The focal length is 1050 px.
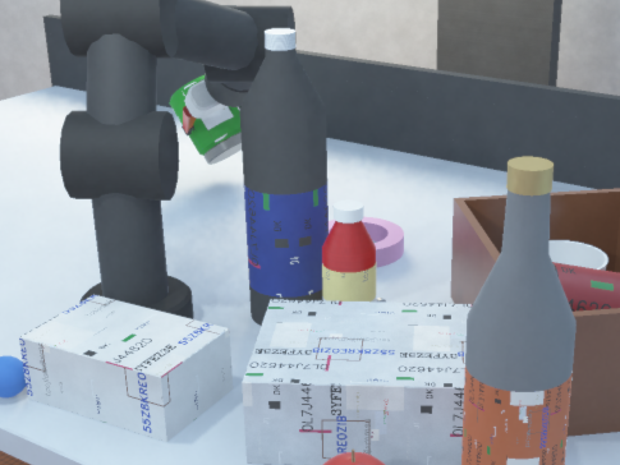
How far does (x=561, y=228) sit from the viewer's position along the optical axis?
1.17 meters

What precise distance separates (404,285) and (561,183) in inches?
17.03

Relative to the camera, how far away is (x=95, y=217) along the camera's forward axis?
1091 millimetres

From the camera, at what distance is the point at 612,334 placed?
2.904ft

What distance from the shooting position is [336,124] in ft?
5.77

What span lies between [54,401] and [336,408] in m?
0.29

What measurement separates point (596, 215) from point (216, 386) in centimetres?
47.4

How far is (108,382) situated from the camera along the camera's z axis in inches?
37.25

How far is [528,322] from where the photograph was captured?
69.3cm

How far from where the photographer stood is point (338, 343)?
92.7cm

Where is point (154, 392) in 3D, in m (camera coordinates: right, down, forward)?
(-0.135, 0.140, 0.920)

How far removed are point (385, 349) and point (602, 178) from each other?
2.338ft

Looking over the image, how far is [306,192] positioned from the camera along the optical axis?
107.4cm

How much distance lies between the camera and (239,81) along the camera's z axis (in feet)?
4.12

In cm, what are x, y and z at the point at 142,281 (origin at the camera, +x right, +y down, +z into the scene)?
(-17.3, 5.1, 110.1)

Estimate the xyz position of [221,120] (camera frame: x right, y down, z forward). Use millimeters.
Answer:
(-126, -160, 1524)
